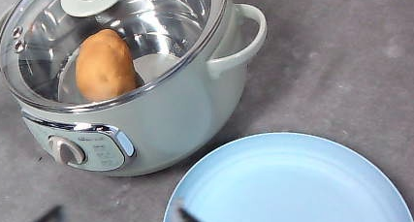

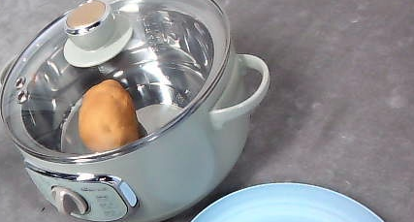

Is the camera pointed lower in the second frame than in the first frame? no
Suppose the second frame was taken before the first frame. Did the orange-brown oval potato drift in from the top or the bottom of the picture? the bottom
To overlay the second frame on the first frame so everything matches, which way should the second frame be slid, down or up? up
